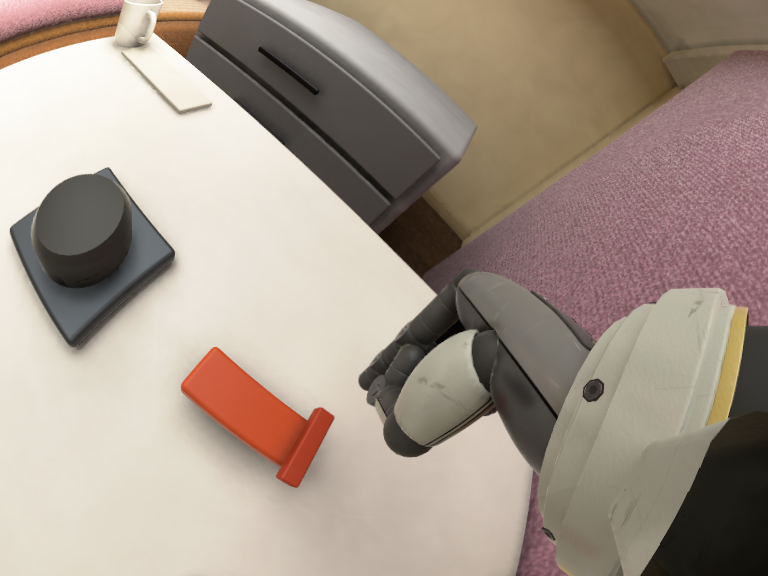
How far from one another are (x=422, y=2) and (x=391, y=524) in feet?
9.174

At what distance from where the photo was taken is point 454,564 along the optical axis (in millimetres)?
218

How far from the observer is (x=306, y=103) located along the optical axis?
678mm

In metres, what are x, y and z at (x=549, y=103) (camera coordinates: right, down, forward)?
(1.285, -1.432, 1.683)

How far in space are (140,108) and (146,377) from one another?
330 millimetres

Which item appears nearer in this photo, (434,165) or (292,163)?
(292,163)

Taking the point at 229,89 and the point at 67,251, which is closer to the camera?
the point at 67,251

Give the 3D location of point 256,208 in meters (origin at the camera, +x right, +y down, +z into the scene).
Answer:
(-0.140, -0.087, 0.290)

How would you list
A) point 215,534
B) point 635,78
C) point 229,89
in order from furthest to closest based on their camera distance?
point 635,78 > point 229,89 > point 215,534

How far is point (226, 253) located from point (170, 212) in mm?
72

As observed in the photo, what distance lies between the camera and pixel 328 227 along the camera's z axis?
352 mm

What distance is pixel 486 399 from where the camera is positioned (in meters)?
0.071

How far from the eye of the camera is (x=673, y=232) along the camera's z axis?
43.5 centimetres

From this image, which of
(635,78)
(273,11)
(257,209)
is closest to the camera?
(257,209)

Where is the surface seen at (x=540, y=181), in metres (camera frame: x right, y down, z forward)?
(1.314, -0.894, 2.087)

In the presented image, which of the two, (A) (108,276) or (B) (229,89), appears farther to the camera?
(B) (229,89)

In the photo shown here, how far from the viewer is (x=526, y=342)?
62 millimetres

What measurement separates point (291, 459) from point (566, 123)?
2581 millimetres

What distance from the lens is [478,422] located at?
36.2cm

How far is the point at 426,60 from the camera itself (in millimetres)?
1807

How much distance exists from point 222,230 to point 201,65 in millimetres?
959

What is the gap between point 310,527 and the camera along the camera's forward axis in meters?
0.171

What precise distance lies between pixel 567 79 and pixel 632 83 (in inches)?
23.31
